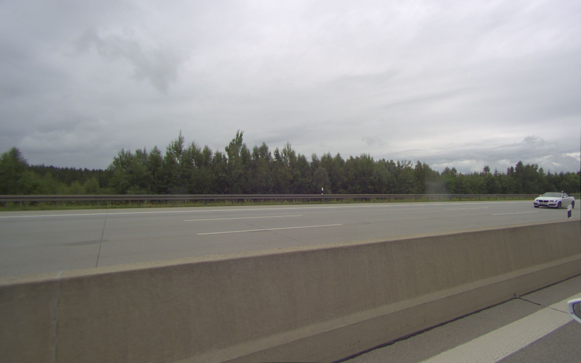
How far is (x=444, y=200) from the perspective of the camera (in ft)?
97.0

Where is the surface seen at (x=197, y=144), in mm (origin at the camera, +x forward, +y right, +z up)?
(57321, -18379, 7273)

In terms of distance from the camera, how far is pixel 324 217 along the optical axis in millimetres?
13836

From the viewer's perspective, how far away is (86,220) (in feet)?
38.1

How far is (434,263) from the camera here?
340cm

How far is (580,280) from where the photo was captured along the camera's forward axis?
4.81m

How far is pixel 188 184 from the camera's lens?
2039 inches

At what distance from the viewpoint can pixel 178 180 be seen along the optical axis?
169 feet

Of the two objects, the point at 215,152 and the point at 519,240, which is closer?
the point at 519,240

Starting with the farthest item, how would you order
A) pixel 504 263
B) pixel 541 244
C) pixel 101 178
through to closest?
pixel 101 178 > pixel 541 244 > pixel 504 263

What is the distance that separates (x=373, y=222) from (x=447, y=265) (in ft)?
30.9

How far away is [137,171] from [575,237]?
2043 inches

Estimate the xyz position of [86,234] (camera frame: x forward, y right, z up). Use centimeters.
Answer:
(884, -610, -144)

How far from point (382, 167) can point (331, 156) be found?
1296cm

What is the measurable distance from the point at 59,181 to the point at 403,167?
71609 millimetres

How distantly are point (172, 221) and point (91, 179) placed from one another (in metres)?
59.6

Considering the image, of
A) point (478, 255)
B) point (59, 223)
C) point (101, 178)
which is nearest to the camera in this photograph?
point (478, 255)

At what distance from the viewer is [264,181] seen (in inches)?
2326

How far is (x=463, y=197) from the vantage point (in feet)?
116

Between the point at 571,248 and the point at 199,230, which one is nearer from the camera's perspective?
the point at 571,248

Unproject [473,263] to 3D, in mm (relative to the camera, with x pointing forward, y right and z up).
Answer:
(3836, 2326, -987)

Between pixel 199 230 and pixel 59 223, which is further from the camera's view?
pixel 59 223

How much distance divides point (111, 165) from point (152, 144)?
710 cm
